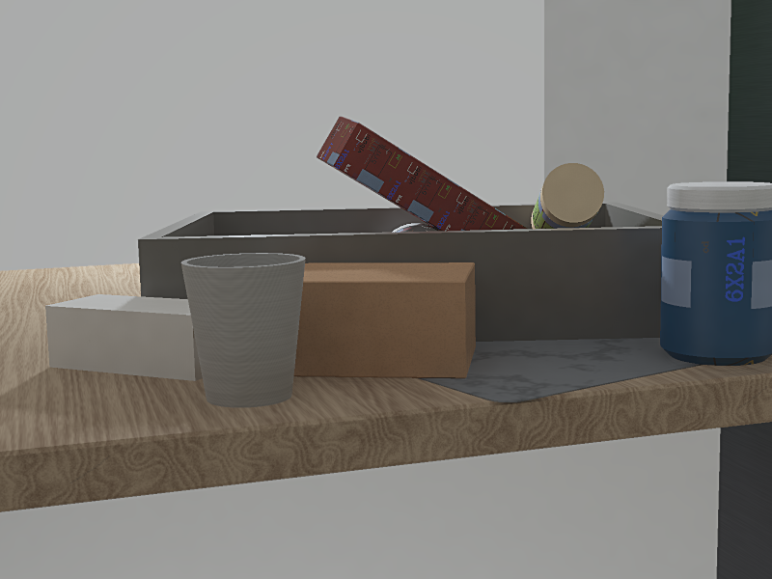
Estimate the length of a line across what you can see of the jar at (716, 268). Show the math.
True size: about 10.9 cm
Edges: (716, 181), (716, 365)
Apparent size = 365 - 181 = 184 px
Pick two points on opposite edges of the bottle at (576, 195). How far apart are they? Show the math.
True size: about 5.0 cm
Edges: (538, 195), (603, 195)
Apparent size = 603 - 538 = 65 px
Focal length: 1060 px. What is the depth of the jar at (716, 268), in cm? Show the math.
Depth = focal length * true size / apparent size = 1060 * 10.9 / 184 = 62.8 cm
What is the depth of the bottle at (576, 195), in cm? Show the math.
Depth = focal length * true size / apparent size = 1060 * 5.0 / 65 = 81.5 cm
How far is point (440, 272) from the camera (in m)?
0.645
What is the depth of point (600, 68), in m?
5.471
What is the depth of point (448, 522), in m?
2.570
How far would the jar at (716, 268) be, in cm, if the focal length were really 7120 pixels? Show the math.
Depth = focal length * true size / apparent size = 7120 * 10.9 / 184 = 421.8 cm
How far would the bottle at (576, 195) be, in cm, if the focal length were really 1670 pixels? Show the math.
Depth = focal length * true size / apparent size = 1670 * 5.0 / 65 = 128.5 cm
